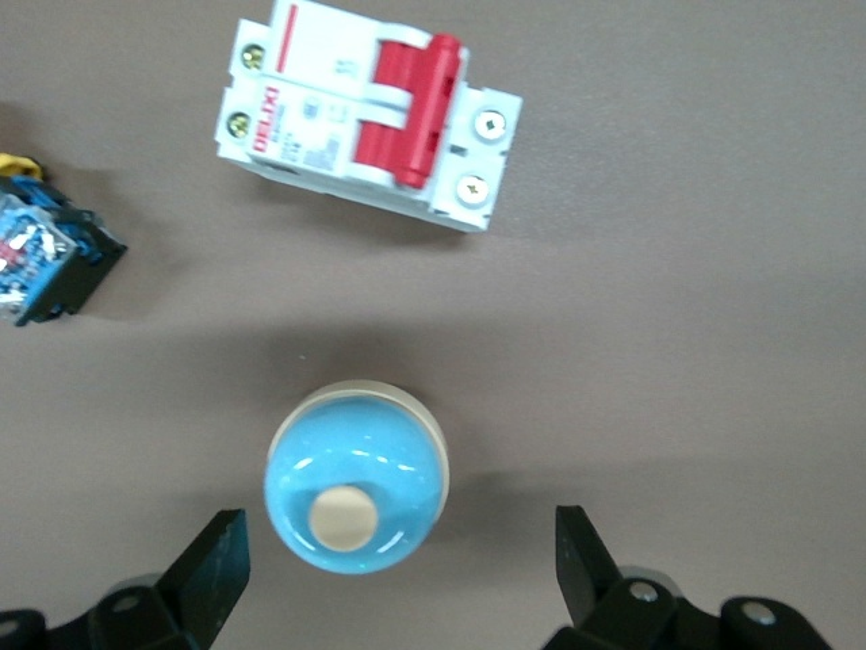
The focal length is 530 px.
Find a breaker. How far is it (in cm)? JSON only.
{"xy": [368, 117], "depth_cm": 11.3}
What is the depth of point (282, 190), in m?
0.18
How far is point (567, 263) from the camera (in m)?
0.18
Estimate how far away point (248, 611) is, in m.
0.20
